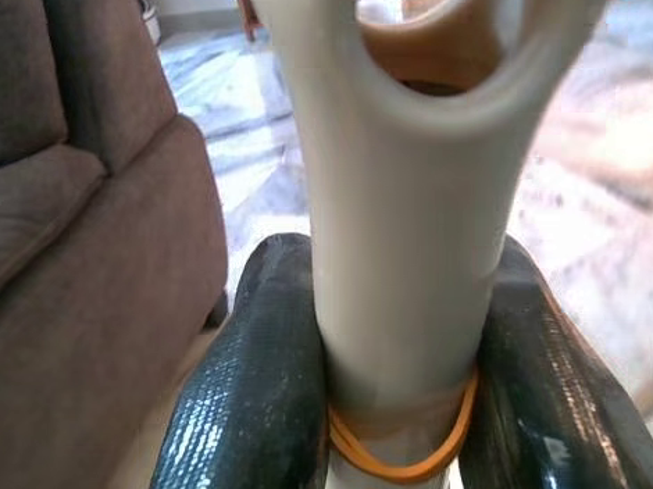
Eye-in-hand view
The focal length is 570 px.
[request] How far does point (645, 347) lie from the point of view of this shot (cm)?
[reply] 93.4 centimeters
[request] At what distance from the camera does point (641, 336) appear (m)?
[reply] 0.953 meters
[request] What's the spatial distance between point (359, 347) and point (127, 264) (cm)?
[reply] 80.1 centimeters
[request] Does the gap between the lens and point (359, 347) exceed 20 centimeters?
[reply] nope
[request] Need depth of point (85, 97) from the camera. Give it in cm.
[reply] 78.7 centimeters
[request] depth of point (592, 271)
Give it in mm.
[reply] 1089 millimeters
